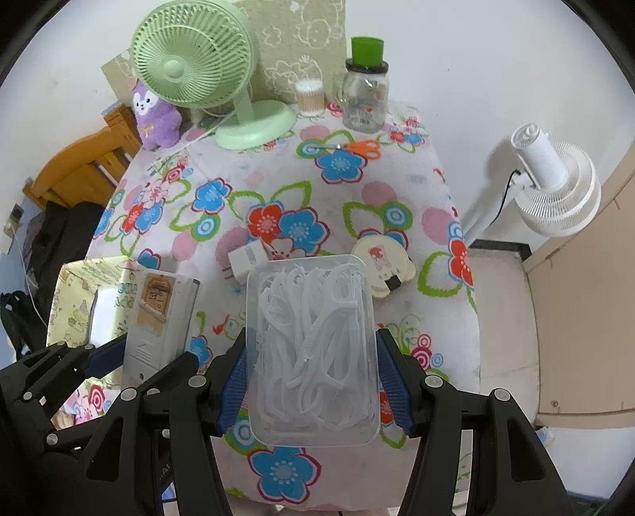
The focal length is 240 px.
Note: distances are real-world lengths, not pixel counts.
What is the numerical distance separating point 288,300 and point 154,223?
1.262 ft

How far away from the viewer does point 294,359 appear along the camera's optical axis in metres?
0.104

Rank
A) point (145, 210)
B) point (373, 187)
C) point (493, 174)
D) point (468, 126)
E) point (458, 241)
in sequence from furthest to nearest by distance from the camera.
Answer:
point (493, 174)
point (468, 126)
point (145, 210)
point (373, 187)
point (458, 241)

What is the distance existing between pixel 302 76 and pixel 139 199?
0.438 metres

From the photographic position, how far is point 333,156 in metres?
0.383

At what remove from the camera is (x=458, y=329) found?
258 millimetres

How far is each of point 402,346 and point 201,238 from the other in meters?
0.312

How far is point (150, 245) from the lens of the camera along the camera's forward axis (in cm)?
34.4

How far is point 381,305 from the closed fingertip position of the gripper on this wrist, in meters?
0.169

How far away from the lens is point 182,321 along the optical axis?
0.420ft

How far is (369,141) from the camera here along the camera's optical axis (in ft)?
1.297

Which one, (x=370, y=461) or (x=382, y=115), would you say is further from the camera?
(x=382, y=115)

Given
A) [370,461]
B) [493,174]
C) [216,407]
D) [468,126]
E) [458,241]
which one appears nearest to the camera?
[216,407]

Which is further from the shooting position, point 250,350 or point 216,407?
point 250,350

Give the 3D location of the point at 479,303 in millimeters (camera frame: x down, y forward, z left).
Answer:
(154, 983, -788)

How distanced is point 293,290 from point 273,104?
501 mm

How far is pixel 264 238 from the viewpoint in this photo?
32.8cm

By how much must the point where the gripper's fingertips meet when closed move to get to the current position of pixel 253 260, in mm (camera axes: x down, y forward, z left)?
(-50, 159, 76)

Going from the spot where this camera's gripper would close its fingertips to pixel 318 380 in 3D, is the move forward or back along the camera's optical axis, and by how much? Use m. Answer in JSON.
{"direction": "back", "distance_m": 0.030}

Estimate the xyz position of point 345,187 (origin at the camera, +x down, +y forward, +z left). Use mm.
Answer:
(-128, 353, -46)

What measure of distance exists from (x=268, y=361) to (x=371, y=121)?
0.428 metres

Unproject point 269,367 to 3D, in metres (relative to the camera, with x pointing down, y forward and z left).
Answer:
(0.043, 0.103, 0.021)

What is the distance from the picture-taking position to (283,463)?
21.3 centimetres

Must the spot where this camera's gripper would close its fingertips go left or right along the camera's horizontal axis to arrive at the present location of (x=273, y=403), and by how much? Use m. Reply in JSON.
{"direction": "left", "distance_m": 0.020}

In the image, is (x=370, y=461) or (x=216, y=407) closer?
(x=216, y=407)

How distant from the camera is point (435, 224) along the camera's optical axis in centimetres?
31.8
